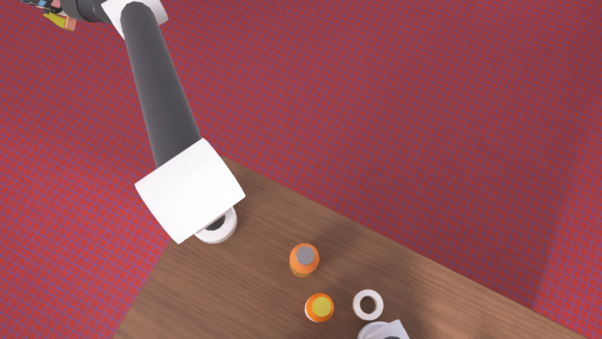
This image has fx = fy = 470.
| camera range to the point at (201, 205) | 0.40m |
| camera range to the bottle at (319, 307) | 0.73m |
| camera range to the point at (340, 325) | 0.85m |
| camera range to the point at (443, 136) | 1.92m |
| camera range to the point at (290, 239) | 0.89m |
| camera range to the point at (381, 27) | 2.07m |
